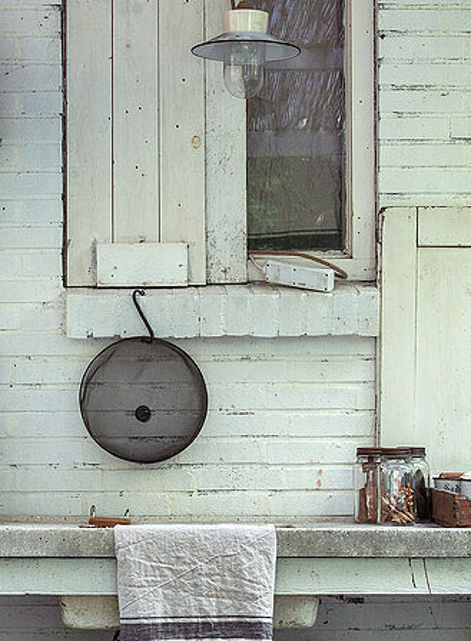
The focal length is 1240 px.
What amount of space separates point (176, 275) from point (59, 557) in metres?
0.99

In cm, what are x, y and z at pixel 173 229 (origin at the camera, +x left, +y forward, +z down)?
(19, 379, -28)

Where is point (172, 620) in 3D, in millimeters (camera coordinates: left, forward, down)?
(163, 3175, 767)

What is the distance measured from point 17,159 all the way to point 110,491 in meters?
1.06

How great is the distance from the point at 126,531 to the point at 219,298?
877 mm

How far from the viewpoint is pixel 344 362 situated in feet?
12.6

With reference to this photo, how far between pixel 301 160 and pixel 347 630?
4.80ft

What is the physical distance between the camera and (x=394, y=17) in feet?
12.7

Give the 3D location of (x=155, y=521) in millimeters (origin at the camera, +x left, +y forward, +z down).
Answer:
(241, 3704, 601)

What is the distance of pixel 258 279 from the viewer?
12.6ft

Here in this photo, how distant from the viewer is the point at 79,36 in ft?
12.4

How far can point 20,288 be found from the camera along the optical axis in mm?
3770

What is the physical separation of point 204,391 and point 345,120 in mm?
973

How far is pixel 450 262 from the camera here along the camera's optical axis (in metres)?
3.83

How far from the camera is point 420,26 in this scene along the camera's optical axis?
12.7ft

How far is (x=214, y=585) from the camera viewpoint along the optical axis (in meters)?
3.17

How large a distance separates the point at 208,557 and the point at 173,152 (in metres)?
1.29

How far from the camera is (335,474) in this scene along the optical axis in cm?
382
